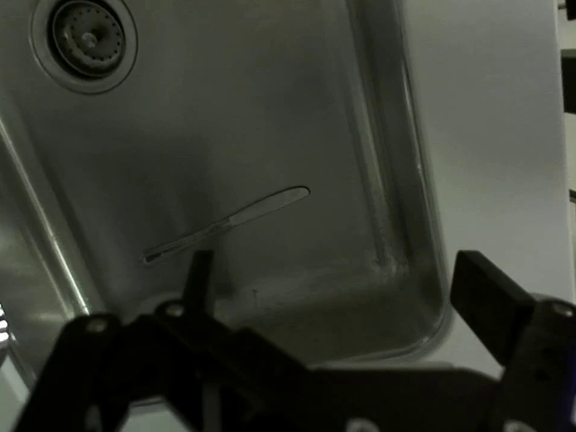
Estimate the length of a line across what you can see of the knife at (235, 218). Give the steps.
Real span ≈ 22.5 cm
Endpoints: (143, 259), (307, 187)
Apparent span = √((307 - 143)² + (259 - 187)²) = 179 px
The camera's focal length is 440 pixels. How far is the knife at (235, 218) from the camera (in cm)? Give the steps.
Depth = focal length · real span / apparent span = 440 · 22.5 / 179 = 55.3 cm
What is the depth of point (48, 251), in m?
0.526
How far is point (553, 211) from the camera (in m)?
0.346
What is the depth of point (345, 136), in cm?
47.1
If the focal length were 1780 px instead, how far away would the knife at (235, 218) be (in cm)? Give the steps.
Depth = focal length · real span / apparent span = 1780 · 22.5 / 179 = 223.7 cm
